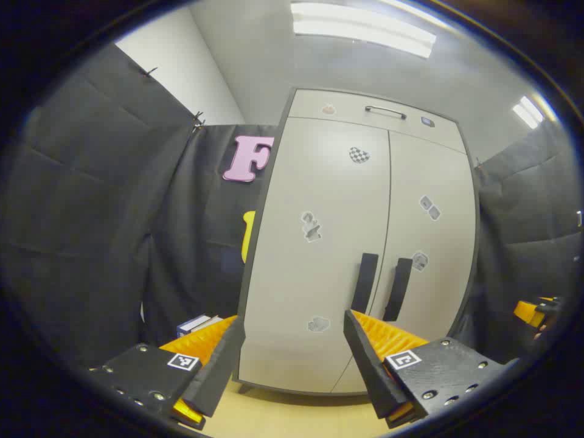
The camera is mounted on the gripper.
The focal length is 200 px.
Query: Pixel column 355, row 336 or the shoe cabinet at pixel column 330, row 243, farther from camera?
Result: The shoe cabinet at pixel column 330, row 243.
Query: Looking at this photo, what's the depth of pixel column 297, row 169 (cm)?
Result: 40.4 centimetres.
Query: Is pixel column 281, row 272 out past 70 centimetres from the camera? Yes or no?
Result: No.
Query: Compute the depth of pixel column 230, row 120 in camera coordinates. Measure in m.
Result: 1.799 metres.
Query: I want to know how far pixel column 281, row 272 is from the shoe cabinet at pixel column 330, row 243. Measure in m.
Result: 0.117 metres.
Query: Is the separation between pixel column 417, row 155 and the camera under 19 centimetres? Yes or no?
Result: No.
